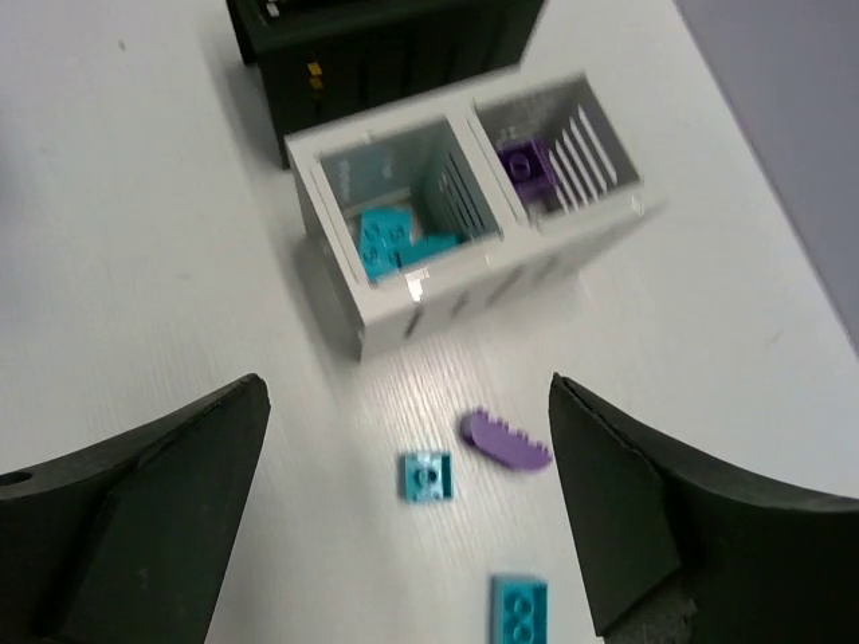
remaining stroke from the jaw tips to the purple lego at (505,446) - 8 centimeters
the purple lego at (505,446) lateral offset from jaws - right: 6 centimeters
